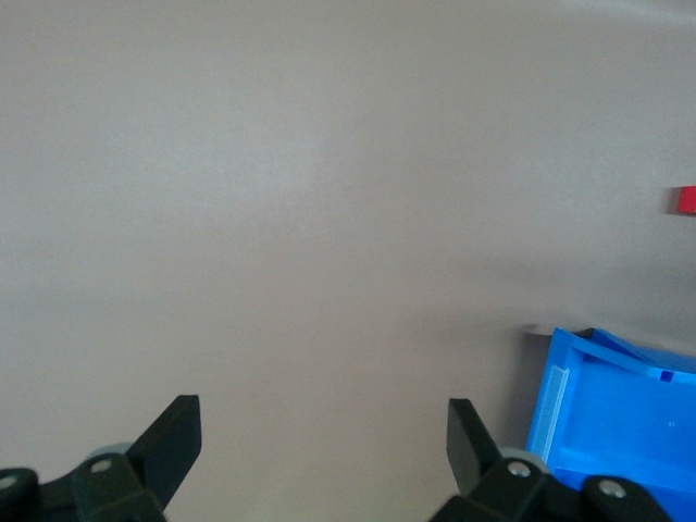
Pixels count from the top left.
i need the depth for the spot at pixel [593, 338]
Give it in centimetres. 58.6 centimetres.
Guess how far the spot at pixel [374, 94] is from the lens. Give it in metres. 0.565 metres.
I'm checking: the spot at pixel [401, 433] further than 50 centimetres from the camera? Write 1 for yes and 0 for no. 1
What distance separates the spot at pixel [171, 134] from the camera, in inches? 23.3 inches.
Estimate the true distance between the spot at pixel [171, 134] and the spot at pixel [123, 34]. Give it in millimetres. 146 millimetres.
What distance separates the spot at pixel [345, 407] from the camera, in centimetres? 63.5 centimetres.
